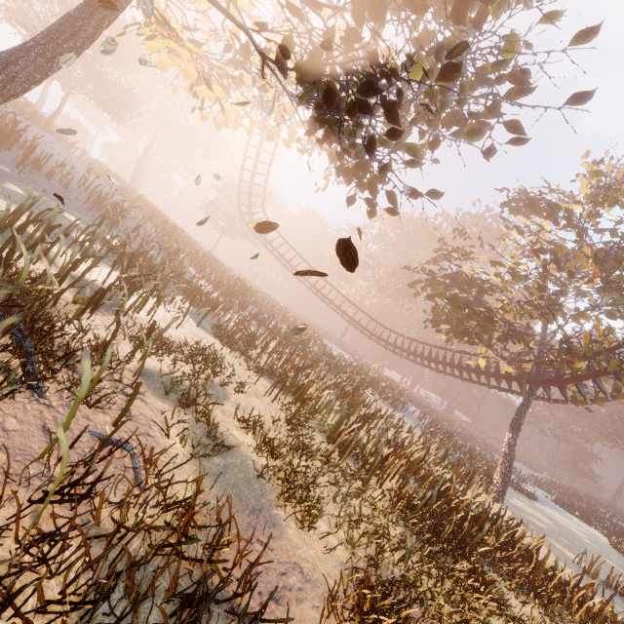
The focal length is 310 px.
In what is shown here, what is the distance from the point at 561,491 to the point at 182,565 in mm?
57626

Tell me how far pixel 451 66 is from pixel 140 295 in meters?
7.11

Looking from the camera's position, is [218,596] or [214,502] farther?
[214,502]

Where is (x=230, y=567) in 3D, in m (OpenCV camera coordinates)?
(-0.84, 2.66, 3.24)

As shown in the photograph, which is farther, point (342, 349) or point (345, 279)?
point (345, 279)

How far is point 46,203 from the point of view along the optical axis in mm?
9883

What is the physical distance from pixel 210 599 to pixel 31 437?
90.4 inches

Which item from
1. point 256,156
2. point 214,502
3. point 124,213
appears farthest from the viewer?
point 256,156

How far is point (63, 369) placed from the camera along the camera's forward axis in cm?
427

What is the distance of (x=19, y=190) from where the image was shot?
9.16m

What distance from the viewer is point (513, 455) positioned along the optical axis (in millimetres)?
17844

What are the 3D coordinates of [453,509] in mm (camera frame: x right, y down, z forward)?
(4245, 5908, 9336)

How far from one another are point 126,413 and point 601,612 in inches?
588

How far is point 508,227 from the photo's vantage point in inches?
712

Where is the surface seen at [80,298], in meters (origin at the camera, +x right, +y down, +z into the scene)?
(-3.53, -0.20, 4.76)

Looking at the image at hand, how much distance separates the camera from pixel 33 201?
706cm

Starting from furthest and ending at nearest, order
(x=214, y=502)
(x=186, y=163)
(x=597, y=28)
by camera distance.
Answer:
(x=186, y=163) > (x=597, y=28) > (x=214, y=502)

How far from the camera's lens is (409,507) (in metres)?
7.58

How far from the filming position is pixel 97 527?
8.96 ft

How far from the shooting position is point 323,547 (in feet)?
14.8

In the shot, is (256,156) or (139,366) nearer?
(139,366)

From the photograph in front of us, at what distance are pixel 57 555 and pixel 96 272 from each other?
7650 millimetres

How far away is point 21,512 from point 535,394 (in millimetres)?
22191
